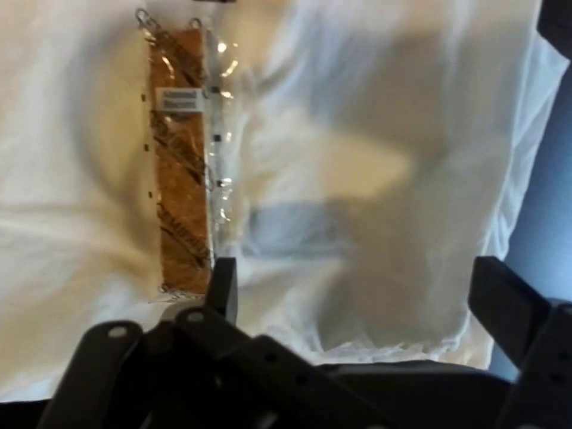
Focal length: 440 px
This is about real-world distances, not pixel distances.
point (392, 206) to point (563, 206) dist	14.2 centimetres
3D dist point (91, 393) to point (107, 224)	14.4 centimetres
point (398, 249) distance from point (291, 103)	10.8 centimetres
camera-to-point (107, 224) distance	21.7 centimetres
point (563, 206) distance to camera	31.1 centimetres
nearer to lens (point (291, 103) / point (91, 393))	point (91, 393)
